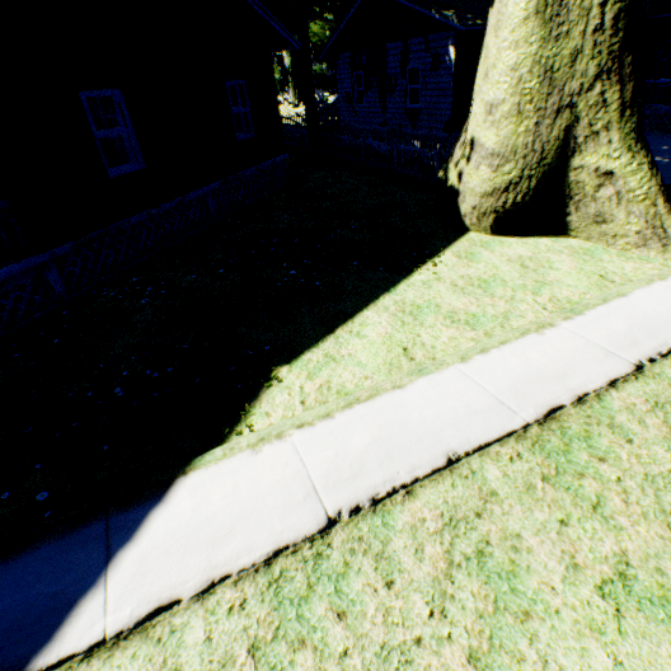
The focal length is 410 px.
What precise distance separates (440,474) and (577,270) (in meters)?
5.38

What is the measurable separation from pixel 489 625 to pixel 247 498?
7.09 ft

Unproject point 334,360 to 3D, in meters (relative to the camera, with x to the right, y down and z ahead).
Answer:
(-0.01, 0.33, 5.63)

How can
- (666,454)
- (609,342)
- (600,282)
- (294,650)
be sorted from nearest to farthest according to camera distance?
(294,650) → (666,454) → (609,342) → (600,282)

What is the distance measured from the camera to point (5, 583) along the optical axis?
11.2 ft

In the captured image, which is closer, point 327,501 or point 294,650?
point 294,650

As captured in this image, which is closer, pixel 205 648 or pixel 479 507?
pixel 205 648

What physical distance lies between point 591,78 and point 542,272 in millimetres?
3646

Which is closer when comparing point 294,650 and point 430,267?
point 294,650

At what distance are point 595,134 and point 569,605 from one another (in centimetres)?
789

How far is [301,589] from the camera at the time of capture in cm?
310

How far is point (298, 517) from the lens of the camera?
3.60m

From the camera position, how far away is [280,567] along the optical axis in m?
3.25

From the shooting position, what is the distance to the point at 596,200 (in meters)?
7.71

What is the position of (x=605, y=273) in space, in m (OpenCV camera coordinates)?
(4.71, -1.08, 6.94)

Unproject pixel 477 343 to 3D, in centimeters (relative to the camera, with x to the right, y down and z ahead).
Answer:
(196, 11, 559)

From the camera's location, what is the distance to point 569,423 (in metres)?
4.13

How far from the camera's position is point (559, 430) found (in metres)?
4.07

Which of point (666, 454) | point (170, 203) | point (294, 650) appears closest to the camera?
point (294, 650)

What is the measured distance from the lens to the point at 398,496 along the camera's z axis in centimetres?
366

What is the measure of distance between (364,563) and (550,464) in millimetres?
1934

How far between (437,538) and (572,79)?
27.0ft

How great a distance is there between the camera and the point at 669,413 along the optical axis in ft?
13.4
